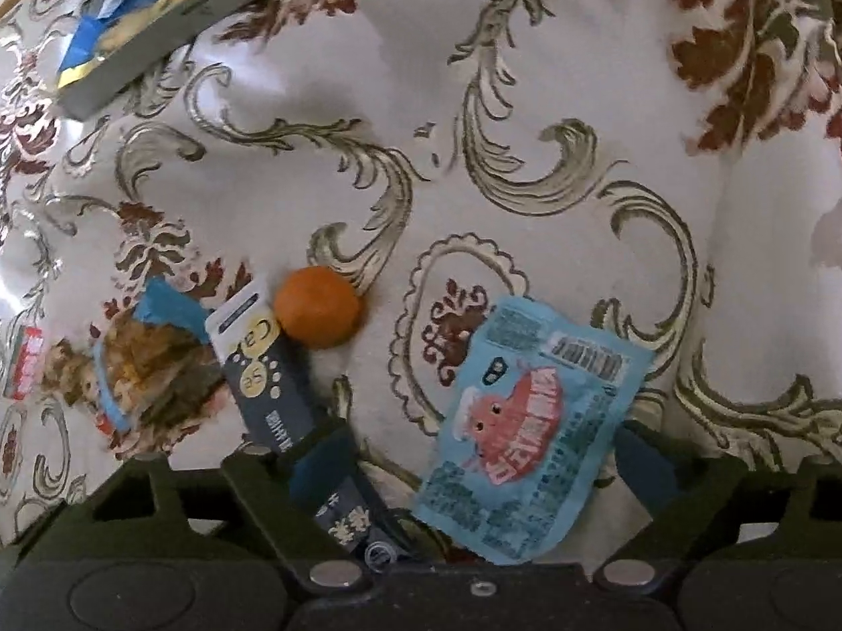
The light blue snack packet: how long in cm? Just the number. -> 8.7
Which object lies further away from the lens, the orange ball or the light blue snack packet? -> orange ball
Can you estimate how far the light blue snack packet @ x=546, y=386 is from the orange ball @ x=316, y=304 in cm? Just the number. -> 10.5
